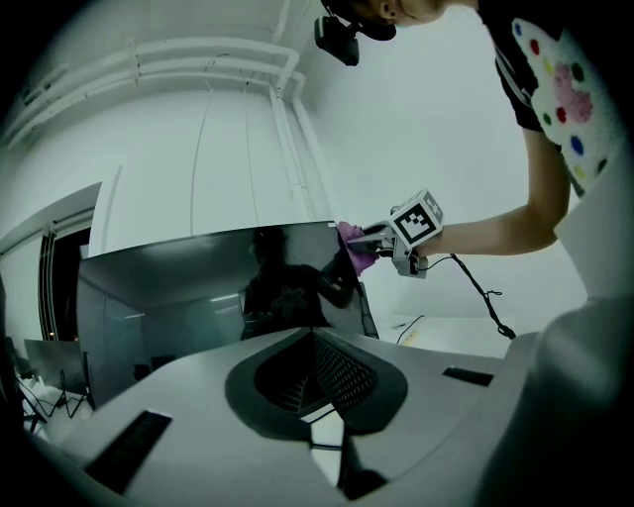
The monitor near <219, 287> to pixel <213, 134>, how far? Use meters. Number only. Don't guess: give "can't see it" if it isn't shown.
1.05
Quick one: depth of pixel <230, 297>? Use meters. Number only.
0.23
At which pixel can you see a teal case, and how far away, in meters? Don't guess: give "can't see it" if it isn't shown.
can't see it
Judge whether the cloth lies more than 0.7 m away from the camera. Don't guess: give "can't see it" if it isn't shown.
No.
